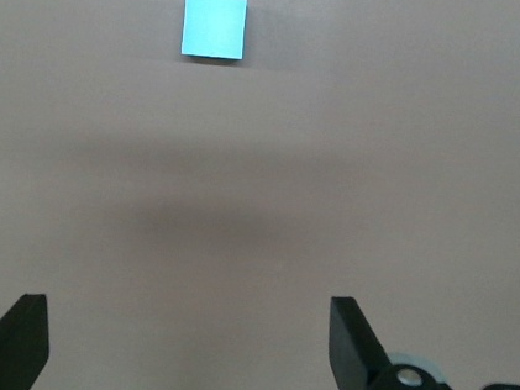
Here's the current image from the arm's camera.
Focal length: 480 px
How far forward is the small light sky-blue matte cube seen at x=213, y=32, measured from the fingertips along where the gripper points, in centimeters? 33.8
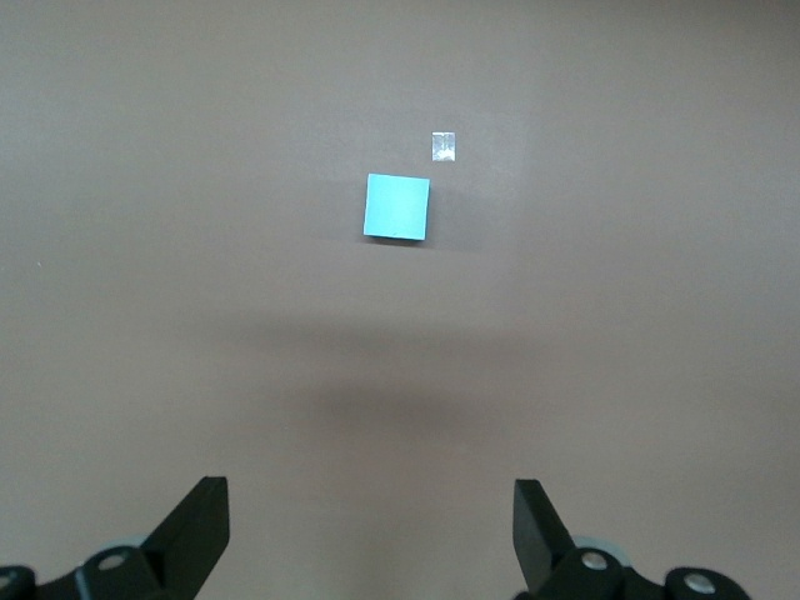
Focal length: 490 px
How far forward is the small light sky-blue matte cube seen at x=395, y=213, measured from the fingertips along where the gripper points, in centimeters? 34.1
